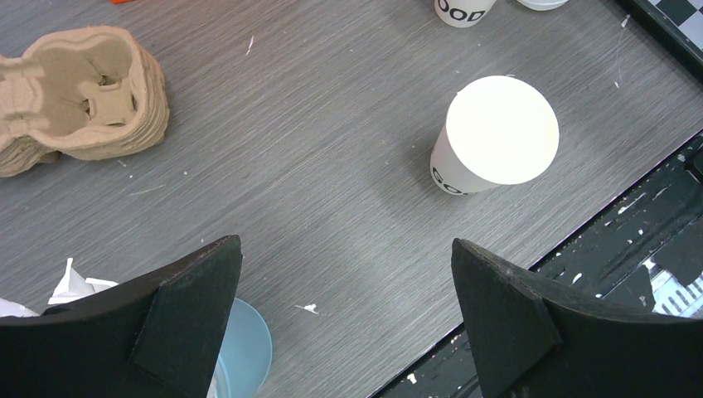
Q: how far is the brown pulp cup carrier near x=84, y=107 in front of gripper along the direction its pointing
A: around 203mm
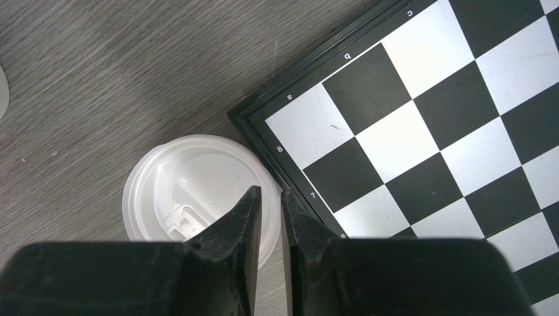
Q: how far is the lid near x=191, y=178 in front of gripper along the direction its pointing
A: around 19mm
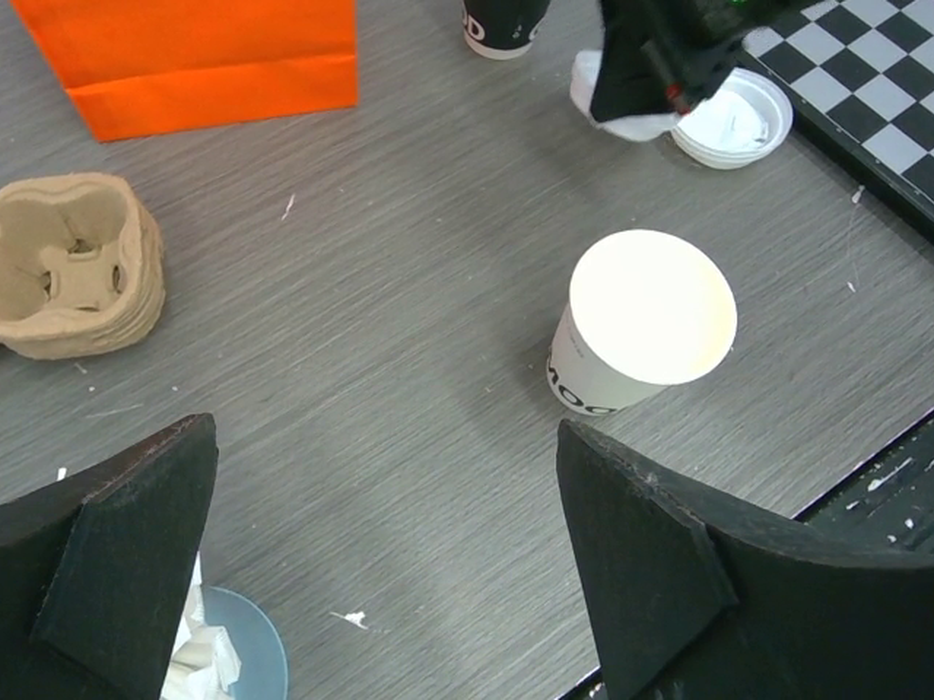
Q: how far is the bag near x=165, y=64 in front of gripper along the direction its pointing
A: around 359mm
